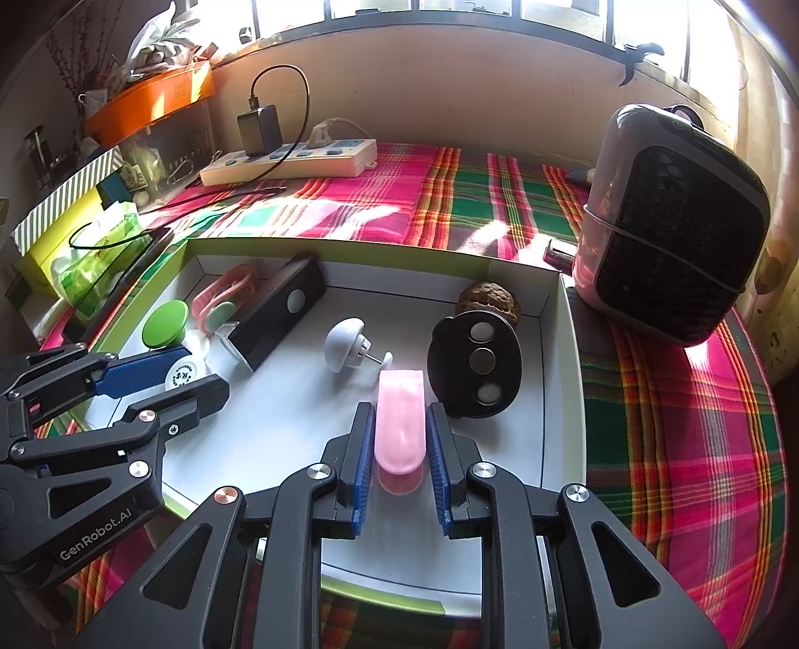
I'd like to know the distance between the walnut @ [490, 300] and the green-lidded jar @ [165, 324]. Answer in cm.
16.7 centimeters
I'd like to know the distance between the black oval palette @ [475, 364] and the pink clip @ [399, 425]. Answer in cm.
4.0 centimeters
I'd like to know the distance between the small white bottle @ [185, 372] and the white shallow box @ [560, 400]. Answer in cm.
17.5 centimeters
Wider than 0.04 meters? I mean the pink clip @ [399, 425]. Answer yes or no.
no
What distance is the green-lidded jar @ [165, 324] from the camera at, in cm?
13.0 centimeters
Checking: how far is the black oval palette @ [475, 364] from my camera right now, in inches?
4.7 inches
